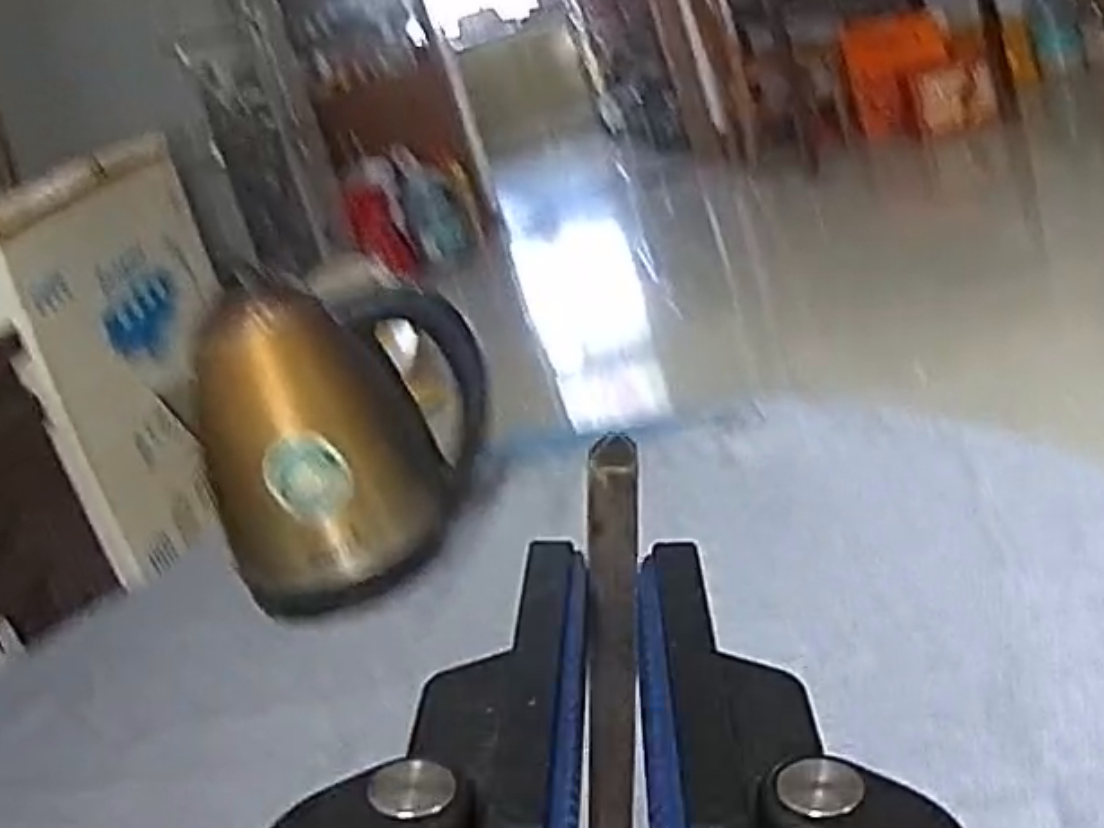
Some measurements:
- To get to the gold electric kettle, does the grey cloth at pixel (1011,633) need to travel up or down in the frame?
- Up.
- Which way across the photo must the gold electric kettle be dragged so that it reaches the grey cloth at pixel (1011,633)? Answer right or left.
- Right.
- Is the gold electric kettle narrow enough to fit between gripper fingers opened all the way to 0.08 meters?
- No.
